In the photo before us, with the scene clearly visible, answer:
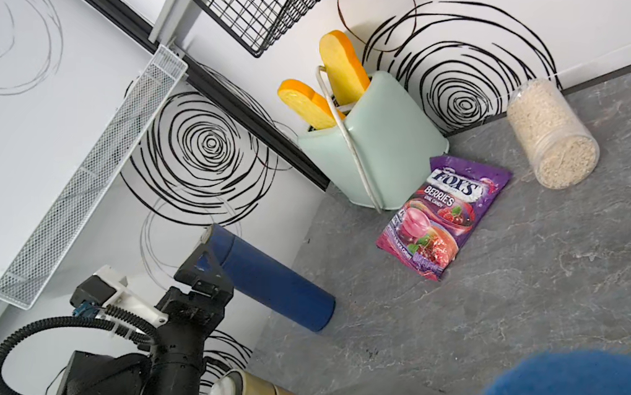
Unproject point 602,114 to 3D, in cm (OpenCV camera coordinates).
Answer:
(32.7, -8.9, 44.1)

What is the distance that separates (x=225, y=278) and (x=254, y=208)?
1.398 ft

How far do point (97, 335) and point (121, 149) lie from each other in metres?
0.298

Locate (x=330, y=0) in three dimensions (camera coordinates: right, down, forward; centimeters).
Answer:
(2.9, -25.8, 63.2)

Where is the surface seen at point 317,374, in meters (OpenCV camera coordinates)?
(0.006, 0.247, 0.601)

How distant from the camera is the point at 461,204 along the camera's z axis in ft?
1.682

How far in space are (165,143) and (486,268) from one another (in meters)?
0.658

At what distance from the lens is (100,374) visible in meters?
0.417

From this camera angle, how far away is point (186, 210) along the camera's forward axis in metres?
0.870

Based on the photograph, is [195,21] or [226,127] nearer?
[195,21]

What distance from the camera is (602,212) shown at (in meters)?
0.374

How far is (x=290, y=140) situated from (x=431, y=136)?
1.442 feet

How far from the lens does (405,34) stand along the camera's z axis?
0.612 meters

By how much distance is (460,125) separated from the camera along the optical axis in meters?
0.689

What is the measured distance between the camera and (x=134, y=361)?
1.442ft

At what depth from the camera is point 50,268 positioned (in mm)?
664

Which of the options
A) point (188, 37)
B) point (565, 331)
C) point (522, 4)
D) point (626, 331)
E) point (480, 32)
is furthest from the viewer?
point (188, 37)

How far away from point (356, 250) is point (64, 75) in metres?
0.570

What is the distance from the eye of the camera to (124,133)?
0.776 m

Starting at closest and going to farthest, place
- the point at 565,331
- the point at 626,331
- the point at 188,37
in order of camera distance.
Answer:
the point at 626,331, the point at 565,331, the point at 188,37

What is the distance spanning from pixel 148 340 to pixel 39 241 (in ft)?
1.111

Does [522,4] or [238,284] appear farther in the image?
[238,284]

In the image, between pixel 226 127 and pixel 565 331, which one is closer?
pixel 565 331
